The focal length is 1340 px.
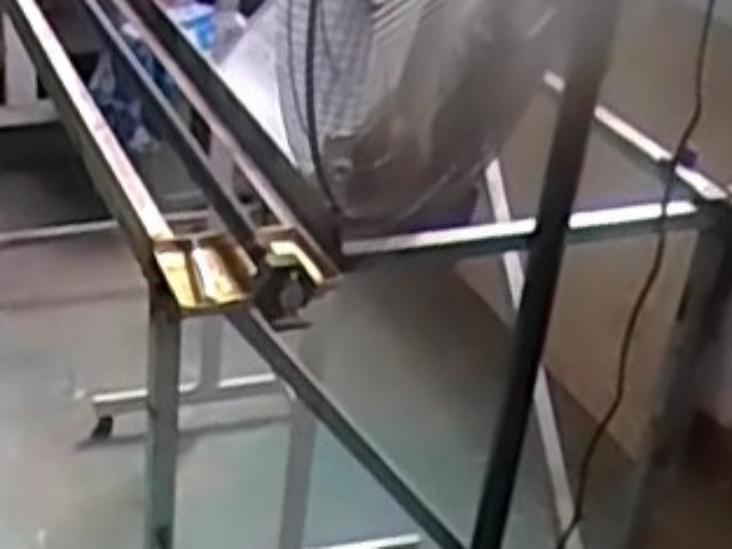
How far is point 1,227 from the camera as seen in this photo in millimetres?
2836

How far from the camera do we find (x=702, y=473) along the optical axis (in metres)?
2.48

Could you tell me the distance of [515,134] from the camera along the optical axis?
153.7 centimetres

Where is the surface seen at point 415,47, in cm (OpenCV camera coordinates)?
(4.8, -23.8, 143.5)

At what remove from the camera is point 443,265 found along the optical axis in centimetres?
236.4

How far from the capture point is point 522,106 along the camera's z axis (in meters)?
1.49

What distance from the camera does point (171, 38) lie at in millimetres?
1856

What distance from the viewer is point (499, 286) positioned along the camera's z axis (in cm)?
245.4

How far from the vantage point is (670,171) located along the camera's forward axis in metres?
1.47

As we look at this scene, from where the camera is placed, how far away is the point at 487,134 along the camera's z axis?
1.53 meters

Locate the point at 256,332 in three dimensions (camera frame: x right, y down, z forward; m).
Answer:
(-0.116, 0.061, 1.392)

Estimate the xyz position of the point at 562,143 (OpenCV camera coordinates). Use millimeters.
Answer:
(199, -134, 1428)
